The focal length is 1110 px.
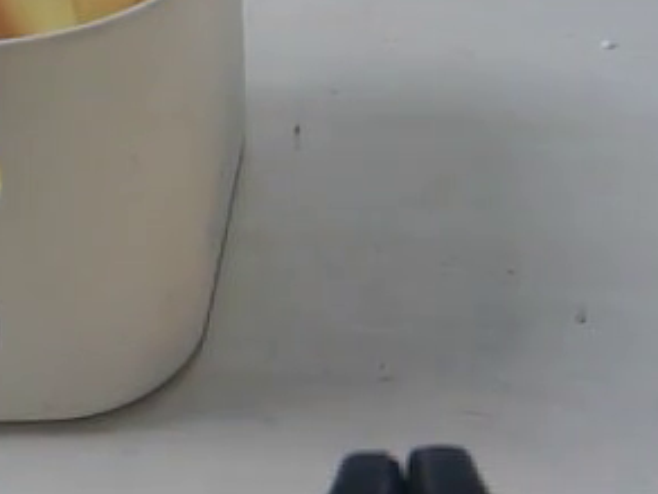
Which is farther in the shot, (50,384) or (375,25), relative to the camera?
(375,25)

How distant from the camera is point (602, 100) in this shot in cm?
55.9

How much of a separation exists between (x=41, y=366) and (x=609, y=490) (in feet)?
0.609

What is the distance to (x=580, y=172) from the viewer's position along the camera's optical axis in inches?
19.86

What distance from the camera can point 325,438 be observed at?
1.229 ft

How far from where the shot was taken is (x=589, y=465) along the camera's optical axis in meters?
0.361

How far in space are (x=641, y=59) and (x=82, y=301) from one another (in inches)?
14.50

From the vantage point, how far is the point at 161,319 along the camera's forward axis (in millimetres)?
369

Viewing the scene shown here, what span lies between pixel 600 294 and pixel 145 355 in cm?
17.9

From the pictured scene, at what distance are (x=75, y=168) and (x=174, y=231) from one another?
0.164 feet

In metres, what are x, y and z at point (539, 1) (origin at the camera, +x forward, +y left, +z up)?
(0.659, -0.126, 0.148)

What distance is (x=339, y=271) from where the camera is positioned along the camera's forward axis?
44.8 cm

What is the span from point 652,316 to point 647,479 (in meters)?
0.084

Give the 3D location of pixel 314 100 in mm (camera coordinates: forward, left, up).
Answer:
(563, 7, 74)

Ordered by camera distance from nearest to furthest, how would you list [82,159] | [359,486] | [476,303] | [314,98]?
1. [359,486]
2. [82,159]
3. [476,303]
4. [314,98]

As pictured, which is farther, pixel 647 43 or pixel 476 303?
pixel 647 43

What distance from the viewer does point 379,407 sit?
38.6 cm

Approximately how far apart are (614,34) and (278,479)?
0.371 metres

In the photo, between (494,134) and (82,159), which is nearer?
(82,159)

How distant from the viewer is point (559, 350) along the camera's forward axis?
406 millimetres

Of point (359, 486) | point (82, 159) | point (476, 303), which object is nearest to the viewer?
point (359, 486)

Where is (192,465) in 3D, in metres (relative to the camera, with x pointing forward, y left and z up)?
(0.366, 0.044, -0.071)

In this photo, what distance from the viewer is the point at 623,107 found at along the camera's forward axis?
0.552 meters
